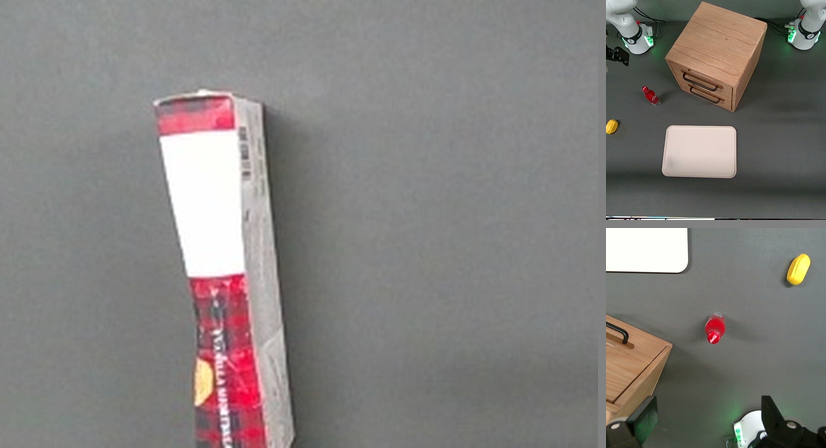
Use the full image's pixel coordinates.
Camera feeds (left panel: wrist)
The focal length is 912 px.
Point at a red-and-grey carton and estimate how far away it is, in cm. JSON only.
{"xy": [226, 292], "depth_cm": 47.4}
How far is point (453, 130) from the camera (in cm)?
51.7
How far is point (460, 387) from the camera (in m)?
0.55
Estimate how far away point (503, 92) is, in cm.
51.4
